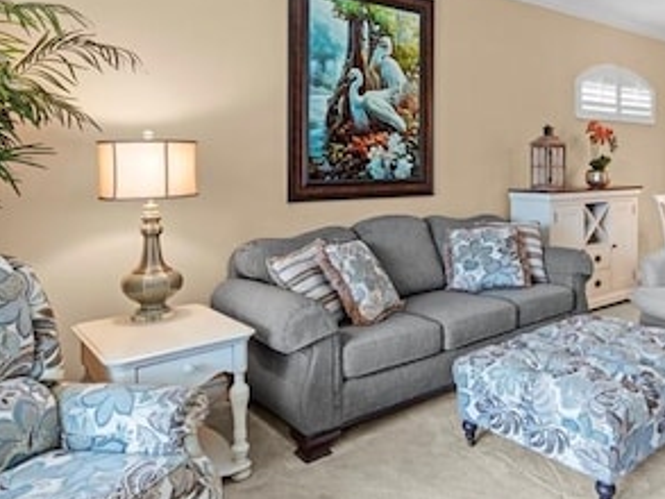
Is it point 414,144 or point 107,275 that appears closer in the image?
point 107,275

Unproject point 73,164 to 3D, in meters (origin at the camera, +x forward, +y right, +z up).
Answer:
(3.01, -1.18, 0.43)

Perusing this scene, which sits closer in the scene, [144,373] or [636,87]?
[144,373]

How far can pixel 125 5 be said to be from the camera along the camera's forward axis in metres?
3.05

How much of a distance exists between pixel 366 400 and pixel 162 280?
107cm

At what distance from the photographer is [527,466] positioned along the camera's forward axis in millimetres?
2538

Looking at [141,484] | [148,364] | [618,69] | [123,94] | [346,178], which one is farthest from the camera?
[618,69]

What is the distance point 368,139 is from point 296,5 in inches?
37.6

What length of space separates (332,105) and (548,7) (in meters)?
2.46

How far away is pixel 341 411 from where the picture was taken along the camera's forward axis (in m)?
2.81

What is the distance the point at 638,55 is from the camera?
5561 millimetres

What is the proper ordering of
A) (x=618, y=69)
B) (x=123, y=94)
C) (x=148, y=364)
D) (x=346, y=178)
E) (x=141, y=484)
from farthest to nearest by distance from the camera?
(x=618, y=69) → (x=346, y=178) → (x=123, y=94) → (x=148, y=364) → (x=141, y=484)

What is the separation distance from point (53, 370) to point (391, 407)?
1.48 meters

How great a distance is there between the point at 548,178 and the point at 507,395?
270cm

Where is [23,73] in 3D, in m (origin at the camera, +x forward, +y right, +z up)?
(2.87, -1.36, 0.82)

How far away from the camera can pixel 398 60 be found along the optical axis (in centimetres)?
395

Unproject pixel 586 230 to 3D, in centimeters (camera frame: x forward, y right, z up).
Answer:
(460, 210, 16)

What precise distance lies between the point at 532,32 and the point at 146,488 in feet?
14.5

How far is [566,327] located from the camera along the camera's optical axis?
291 cm

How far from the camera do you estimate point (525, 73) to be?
4.69m

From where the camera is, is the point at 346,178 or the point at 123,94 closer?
the point at 123,94

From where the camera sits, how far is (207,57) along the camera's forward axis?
3.29 meters

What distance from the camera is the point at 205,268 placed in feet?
11.3
